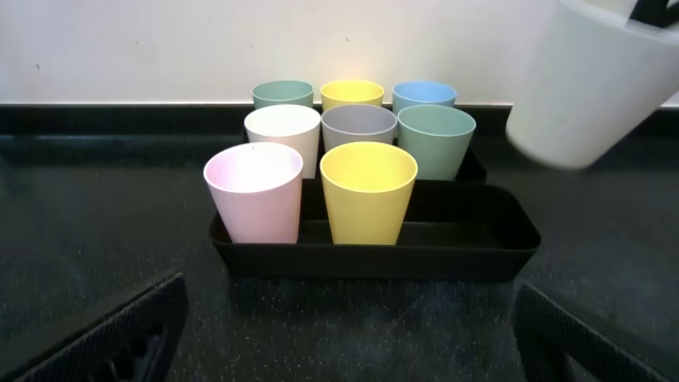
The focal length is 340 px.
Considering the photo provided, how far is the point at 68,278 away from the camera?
297 millimetres

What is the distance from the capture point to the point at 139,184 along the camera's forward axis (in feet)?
1.38

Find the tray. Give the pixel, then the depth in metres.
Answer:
[370, 260], 0.268 metres

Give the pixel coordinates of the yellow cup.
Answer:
(367, 191)

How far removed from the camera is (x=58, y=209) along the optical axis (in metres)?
0.38

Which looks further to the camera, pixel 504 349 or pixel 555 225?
pixel 555 225

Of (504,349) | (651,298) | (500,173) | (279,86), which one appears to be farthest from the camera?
(279,86)

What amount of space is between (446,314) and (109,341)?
244mm

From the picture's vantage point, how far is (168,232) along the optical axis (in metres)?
0.34

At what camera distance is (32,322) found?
0.858ft

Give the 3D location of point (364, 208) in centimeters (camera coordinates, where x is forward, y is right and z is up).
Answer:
(25.2, 2.4, -1.2)

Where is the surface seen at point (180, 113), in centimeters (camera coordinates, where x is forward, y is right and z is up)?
(50.5, -22.3, 11.6)

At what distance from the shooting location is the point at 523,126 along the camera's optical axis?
0.21 metres

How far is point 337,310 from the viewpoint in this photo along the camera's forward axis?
0.27 meters

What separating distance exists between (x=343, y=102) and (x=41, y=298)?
34.1cm

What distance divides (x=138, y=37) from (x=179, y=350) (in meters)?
0.42

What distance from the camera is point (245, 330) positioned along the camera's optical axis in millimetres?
253

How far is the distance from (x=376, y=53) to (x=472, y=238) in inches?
10.66

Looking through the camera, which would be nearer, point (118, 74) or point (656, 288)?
point (656, 288)
